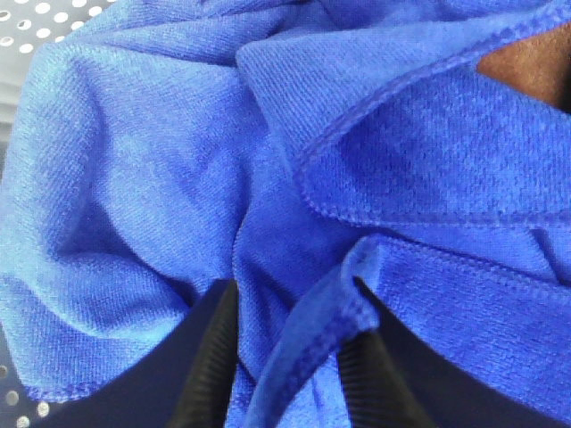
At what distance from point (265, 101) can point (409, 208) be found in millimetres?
62

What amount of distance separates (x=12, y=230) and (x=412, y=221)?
145mm

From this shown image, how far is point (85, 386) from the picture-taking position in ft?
0.526

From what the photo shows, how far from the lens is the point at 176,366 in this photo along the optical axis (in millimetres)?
76

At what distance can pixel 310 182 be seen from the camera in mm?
142

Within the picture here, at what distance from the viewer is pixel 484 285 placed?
15.9cm

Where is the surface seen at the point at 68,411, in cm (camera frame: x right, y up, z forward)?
(-3.0, -3.1, 6.2)

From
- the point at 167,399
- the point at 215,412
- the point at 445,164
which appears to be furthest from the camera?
the point at 445,164

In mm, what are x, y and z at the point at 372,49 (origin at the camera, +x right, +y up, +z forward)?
(28, 46, 139)

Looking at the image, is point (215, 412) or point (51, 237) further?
point (51, 237)

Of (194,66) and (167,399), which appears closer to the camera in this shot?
(167,399)

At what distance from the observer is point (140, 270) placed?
16.9 cm

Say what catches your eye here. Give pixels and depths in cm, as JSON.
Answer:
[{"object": "towel", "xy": [161, 178], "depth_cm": 17.3}]

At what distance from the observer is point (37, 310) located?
6.52 inches

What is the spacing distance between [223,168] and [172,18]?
6.6 cm

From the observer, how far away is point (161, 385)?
7.0cm

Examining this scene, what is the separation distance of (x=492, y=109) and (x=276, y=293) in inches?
3.95

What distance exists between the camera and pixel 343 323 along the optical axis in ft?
0.337
